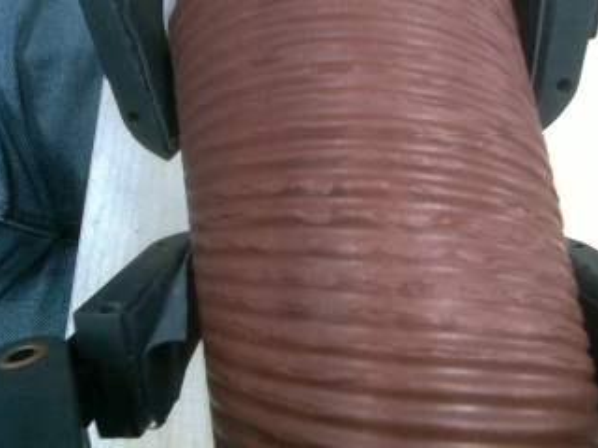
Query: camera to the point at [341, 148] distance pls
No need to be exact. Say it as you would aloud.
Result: five centimetres
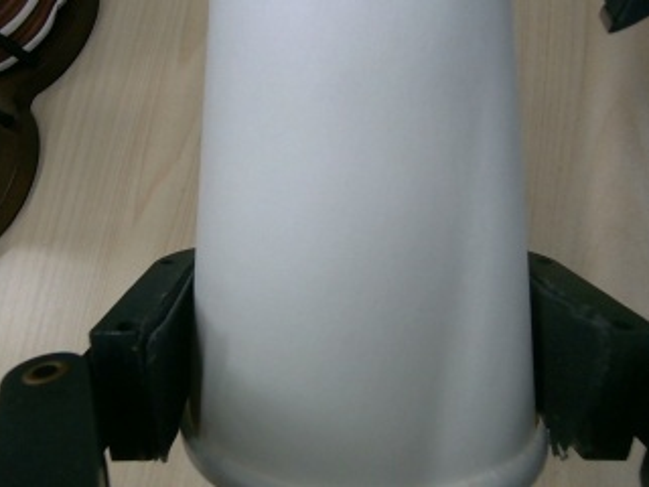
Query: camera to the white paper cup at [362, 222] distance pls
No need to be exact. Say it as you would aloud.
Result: six centimetres
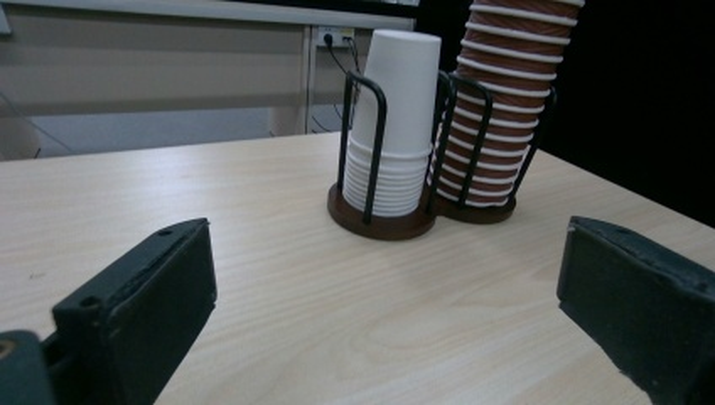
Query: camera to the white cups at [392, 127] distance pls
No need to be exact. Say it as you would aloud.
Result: twenty-nine centimetres
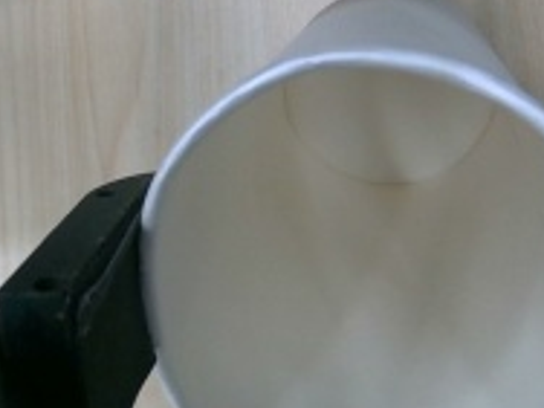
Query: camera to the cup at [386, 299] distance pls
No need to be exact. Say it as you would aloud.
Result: twelve centimetres
